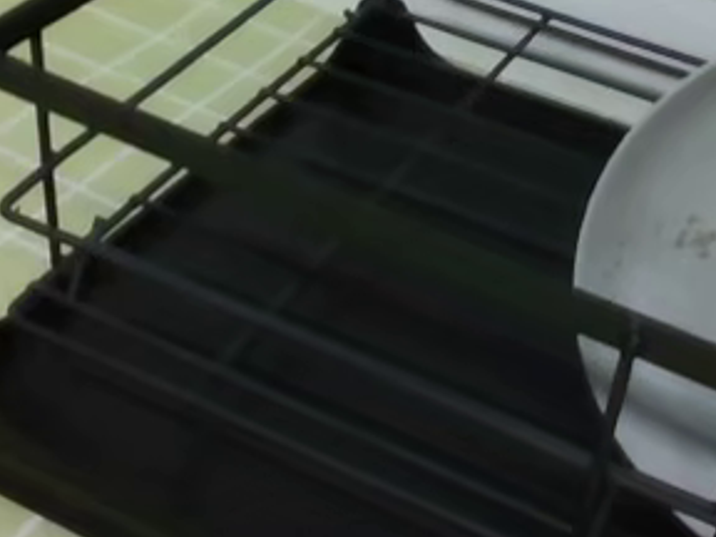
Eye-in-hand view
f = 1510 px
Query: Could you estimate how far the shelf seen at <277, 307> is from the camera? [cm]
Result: Looks like 50.6 centimetres.
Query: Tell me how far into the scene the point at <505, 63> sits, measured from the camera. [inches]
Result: The camera is 24.7 inches from the point at <505, 63>.
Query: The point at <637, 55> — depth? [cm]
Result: Roughly 63.4 centimetres.
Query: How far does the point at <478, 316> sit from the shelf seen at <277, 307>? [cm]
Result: Somewhere around 6.8 centimetres.
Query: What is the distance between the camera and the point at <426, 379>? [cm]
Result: It's about 48.6 centimetres away.
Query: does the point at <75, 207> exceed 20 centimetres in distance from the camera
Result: yes
